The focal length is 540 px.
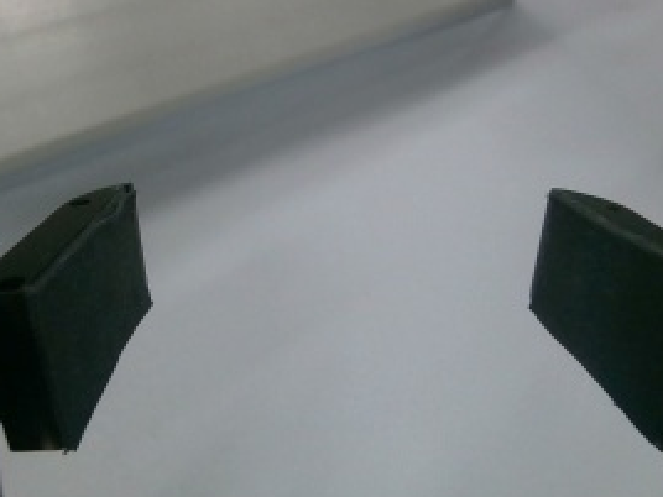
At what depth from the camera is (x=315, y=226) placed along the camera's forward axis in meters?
0.247

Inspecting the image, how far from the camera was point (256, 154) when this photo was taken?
0.259 meters

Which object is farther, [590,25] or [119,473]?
[590,25]

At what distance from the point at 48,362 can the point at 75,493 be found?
12.1 cm

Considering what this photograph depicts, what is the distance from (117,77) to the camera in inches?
9.66

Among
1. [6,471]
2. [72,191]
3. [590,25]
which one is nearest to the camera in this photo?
[6,471]

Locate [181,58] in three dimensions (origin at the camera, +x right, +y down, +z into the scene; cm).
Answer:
(-7.5, -9.6, 26.3)

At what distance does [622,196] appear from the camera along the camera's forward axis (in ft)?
1.038

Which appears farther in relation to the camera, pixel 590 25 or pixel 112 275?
pixel 590 25

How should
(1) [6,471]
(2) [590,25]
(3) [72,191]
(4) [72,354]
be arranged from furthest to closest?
(2) [590,25] > (3) [72,191] > (1) [6,471] > (4) [72,354]

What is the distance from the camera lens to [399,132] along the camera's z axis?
0.966 ft

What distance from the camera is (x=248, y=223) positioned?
23.7 cm

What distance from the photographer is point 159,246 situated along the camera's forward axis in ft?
0.722

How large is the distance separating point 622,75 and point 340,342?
308 mm

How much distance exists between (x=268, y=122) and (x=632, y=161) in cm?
22.6

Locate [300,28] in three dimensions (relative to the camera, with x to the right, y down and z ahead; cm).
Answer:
(-1.8, -12.4, 29.7)

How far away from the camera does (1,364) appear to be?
7.1 centimetres

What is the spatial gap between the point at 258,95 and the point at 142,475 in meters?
0.190

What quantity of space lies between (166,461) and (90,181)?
0.121 metres

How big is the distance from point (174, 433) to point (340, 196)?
0.131m

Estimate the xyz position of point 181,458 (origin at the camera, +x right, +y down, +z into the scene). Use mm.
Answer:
(-51, 71, 181)

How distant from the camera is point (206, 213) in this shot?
0.234 m
